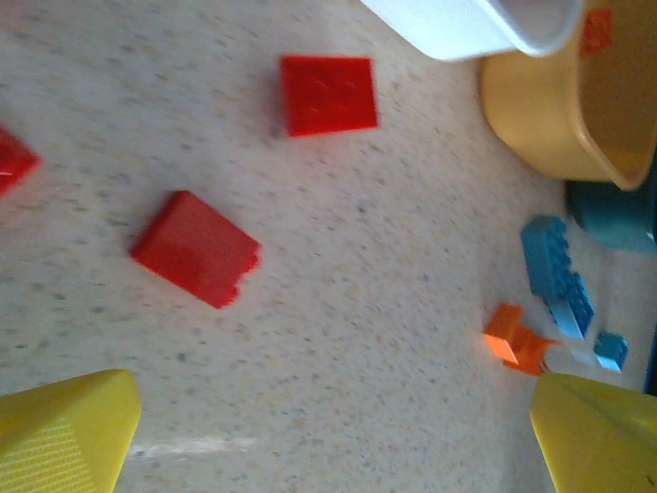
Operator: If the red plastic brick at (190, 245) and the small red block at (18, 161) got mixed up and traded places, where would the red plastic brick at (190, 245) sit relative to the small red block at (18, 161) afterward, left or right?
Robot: Left
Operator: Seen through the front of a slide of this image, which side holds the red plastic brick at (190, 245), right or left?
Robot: Left
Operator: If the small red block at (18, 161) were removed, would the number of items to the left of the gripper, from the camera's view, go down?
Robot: Yes
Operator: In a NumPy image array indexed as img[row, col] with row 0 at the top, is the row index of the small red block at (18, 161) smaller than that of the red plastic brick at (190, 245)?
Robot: Yes
